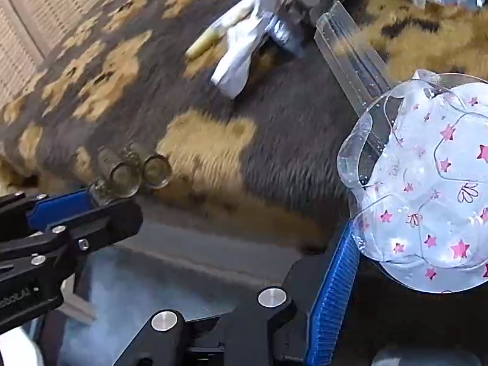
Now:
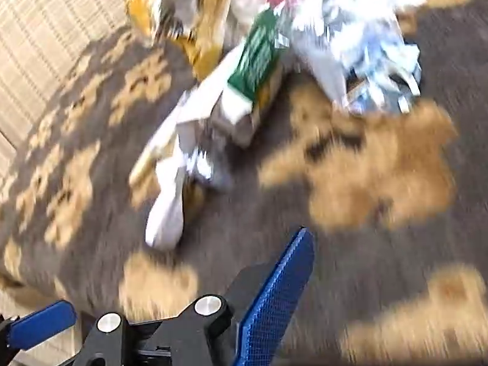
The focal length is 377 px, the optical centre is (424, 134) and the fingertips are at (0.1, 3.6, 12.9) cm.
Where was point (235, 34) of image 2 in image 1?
out of view
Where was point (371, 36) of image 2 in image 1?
out of view
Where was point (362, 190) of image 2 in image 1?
[438, 59]
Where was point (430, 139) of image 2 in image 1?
out of view
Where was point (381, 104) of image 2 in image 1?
out of view
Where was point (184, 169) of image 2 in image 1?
[261, 29]
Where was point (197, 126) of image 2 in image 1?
out of view
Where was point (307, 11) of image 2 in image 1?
out of view
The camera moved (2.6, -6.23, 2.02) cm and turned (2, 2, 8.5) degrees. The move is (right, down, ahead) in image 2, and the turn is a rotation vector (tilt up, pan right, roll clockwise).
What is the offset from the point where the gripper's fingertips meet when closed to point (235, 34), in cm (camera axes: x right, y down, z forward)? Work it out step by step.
Same point in image 1: out of view, so can't triangulate
Depth: about 24.8 cm
Right of the camera: about -14.1 cm
Down from the camera: about -7.5 cm
Offset = (right, down, depth) - fingertips = (-14.1, -7.5, 24.8) - (0.1, 3.6, 12.9) = (-14.2, -11.1, 11.9) cm
Between the fingers? no
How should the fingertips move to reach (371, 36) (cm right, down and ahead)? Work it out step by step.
Same point in image 1: out of view, so can't triangulate
Depth: about 22.5 cm
Right of the camera: about -3.3 cm
Down from the camera: about -6.1 cm
Offset = (right, down, depth) - fingertips = (-3.3, -6.1, 22.5) - (0.1, 3.6, 12.9) = (-3.4, -9.7, 9.6) cm
Between the fingers? no
